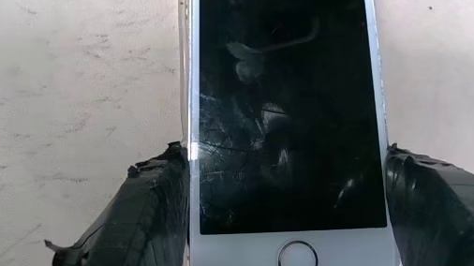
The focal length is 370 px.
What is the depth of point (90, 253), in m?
0.061
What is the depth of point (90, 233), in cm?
6.5
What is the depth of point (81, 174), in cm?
10.4
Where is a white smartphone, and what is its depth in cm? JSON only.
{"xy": [285, 123], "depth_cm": 10.0}
